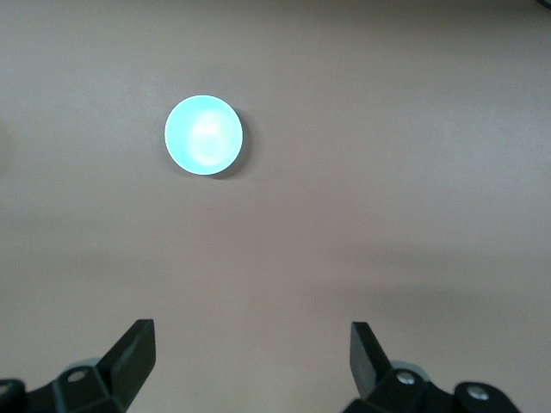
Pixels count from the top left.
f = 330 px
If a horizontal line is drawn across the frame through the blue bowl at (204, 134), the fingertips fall below it.
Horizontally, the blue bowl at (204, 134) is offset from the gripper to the left.
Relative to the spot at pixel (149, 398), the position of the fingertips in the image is higher.
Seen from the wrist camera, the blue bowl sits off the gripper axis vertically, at 13 centimeters up.
